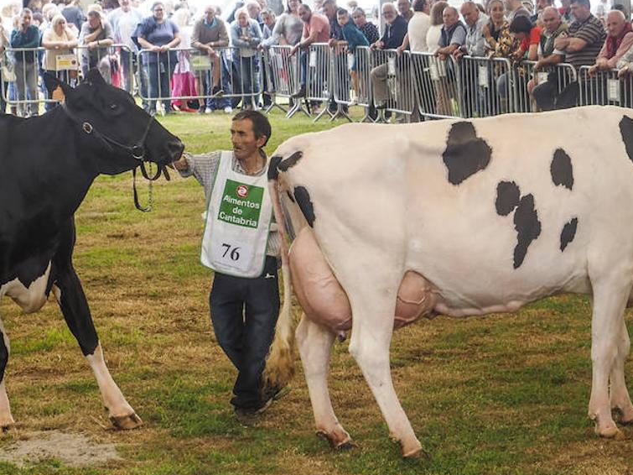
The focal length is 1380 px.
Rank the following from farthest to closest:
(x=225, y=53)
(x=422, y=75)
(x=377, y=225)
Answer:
(x=225, y=53)
(x=422, y=75)
(x=377, y=225)

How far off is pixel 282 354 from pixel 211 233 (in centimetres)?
86

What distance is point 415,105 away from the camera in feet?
66.2

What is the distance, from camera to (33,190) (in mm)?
7782

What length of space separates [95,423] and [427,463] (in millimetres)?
2083

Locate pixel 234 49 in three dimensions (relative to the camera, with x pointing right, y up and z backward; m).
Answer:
(-1.54, 3.54, -25.98)

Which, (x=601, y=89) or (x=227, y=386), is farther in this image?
(x=601, y=89)

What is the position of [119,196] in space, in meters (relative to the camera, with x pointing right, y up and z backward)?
(-2.43, 0.50, -17.11)

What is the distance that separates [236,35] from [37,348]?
17.4 metres

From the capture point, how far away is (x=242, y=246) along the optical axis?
767 centimetres

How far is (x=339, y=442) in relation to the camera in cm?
723

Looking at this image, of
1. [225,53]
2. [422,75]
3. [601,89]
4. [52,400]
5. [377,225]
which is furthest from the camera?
[225,53]

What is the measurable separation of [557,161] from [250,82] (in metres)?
19.4

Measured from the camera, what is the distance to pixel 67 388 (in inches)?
342

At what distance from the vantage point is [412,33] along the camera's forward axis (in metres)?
20.6

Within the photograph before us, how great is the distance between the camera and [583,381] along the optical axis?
8.35m

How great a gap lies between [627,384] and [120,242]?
6844mm

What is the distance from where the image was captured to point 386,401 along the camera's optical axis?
701 centimetres

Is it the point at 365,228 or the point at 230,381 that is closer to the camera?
the point at 365,228

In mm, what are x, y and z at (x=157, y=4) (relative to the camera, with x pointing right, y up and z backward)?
(-2971, 4343, -25882)

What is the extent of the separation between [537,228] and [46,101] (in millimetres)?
19098

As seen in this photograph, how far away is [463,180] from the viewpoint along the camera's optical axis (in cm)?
711

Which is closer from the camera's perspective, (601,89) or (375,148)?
(375,148)
